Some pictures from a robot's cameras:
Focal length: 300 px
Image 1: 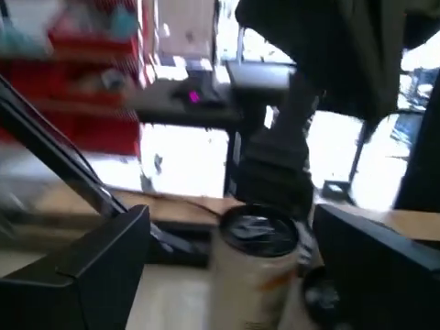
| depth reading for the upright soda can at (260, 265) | 7 in |
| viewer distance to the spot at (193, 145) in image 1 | 84 in |
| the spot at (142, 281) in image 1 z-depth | 13 in |
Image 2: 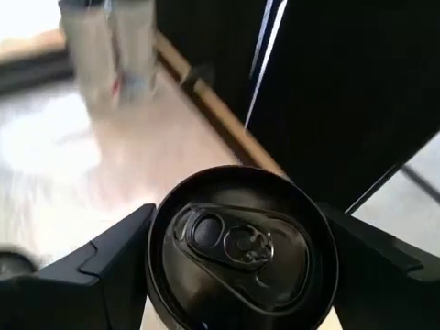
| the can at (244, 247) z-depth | 4 in |
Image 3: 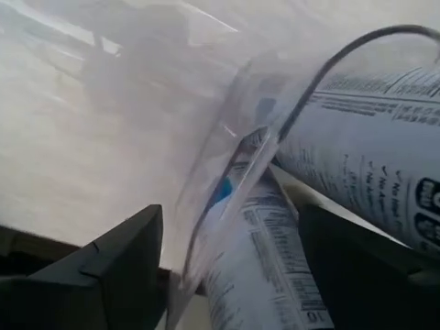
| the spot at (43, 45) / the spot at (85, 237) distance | 5 in |
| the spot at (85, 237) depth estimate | 9 in |
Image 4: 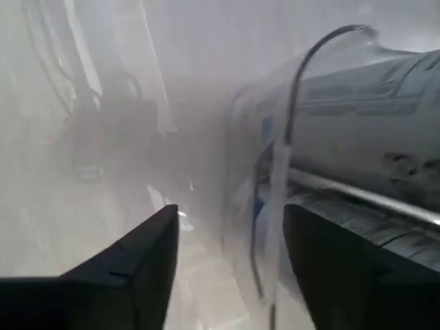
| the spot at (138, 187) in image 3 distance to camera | 8 in |
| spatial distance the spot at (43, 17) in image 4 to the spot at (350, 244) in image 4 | 8 in |
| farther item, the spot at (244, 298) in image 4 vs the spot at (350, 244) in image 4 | the spot at (244, 298) in image 4 |
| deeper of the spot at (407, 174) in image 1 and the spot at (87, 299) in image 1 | the spot at (407, 174) in image 1 |
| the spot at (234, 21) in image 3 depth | 7 in |
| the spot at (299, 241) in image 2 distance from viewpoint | 4 in |
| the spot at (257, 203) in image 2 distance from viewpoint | 4 in |
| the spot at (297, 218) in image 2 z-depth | 4 in |
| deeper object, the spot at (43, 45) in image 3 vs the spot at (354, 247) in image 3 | the spot at (43, 45) in image 3 |
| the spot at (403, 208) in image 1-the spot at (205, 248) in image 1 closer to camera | the spot at (205, 248) in image 1 |
